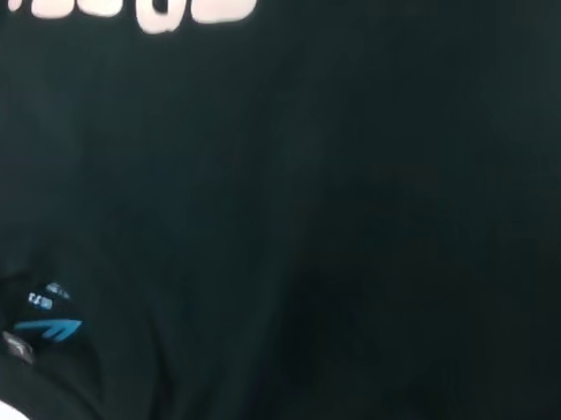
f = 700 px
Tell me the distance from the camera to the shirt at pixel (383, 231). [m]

0.224 m

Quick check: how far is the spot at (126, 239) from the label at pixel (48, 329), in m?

0.057 m

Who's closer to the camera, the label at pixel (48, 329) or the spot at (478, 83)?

The spot at (478, 83)

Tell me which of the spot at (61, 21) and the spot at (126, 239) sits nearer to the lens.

The spot at (126, 239)

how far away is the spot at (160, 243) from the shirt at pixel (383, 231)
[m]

0.100 m

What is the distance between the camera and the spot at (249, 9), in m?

0.274 m

